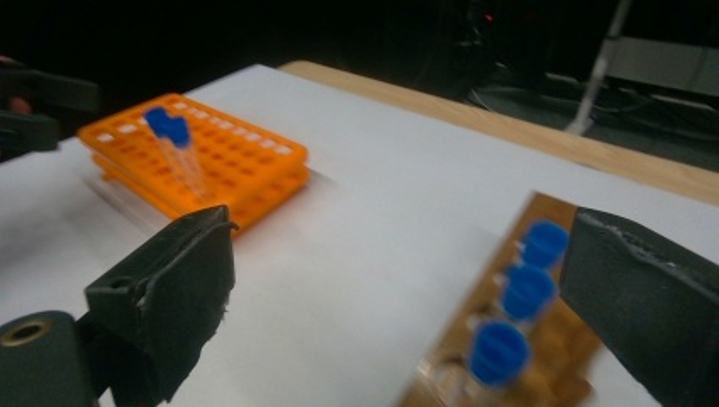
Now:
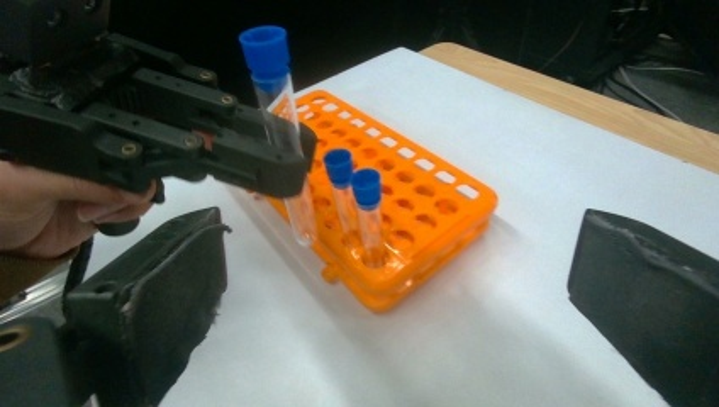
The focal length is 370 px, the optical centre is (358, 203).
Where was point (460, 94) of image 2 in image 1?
[303, 95]
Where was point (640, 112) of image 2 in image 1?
[438, 101]
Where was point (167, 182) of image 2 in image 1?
[15, 184]
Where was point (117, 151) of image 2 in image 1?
out of view
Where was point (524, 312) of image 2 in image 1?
[332, 233]
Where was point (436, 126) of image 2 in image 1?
[280, 119]
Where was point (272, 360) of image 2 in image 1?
hidden
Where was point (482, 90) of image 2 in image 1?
[321, 91]
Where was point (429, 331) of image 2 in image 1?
[258, 256]
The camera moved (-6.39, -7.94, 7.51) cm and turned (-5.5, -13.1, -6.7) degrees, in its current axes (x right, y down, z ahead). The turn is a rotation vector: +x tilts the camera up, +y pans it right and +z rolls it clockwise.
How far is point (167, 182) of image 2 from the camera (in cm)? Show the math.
Same point in image 1: (15, 184)
Lens distortion: small
Without the rotation = (15, 184) rotated by (5.5, 13.1, 6.7) degrees = (149, 124)
Shift in y = 124 - 182 = -58 px
Pixels from centre = 124 - 203 = -79 px
Depth = (focal length × move down - pixels from centre × move ahead) / shift = (370 × (-7.94) - (-79) × 7.51) / (-58) = (-2937.8 - (-593.29)) / (-58) = -2344.51 / (-58) = 40.4 cm
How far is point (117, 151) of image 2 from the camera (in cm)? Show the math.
Same point in image 1: out of view, so can't triangulate
Depth ≈ 13.8 cm
